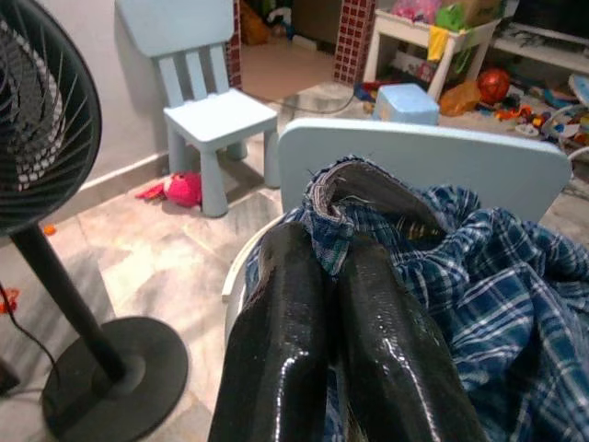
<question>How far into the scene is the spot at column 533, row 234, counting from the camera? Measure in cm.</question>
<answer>roughly 17.9cm</answer>
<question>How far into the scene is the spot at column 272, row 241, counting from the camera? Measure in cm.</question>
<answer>roughly 7.7cm</answer>
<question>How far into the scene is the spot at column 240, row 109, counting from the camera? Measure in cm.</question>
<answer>roughly 117.6cm</answer>
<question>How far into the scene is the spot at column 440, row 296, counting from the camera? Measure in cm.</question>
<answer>roughly 12.7cm</answer>
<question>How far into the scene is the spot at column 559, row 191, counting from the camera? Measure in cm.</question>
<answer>roughly 46.5cm</answer>
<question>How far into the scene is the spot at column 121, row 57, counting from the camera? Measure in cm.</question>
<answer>roughly 103.8cm</answer>
